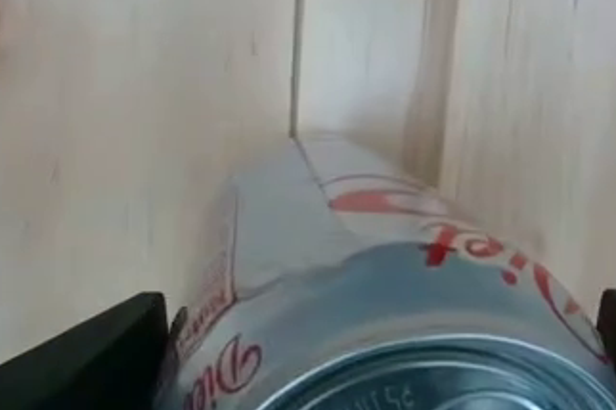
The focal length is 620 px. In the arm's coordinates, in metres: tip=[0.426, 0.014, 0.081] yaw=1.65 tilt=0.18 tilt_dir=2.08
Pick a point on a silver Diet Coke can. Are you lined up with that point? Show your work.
Silver Diet Coke can: pixel (396, 378)
Spot straight below the gripper: (396, 324)
Gap right in the image ≈ -0.008 m
Gap up in the image ≈ 0.009 m, ignoring height (the point only appears below the landing spot because of the viewpoint)
Image right, in the arm's axes = (cos(yaw), sin(yaw)) = (cos(1.65), sin(1.65)) = (-0.079, 0.997)
Image up, in the arm's axes = (-sin(yaw), cos(yaw)) = (-0.997, -0.079)
Move = gap right × image right + gap up × image up = -0.008 × (-0.079, 0.997) + 0.009 × (-0.997, -0.079) = (-0.008, -0.009) m
Goal = tip + move = (0.426, 0.014) + (-0.008, -0.009) = (0.418, 0.005) m
Distance to move = √((-0.008)² + (-0.009)²) = 0.012 m
Lined up (within 0.02 m)? 0.012 < 0.02, so yes
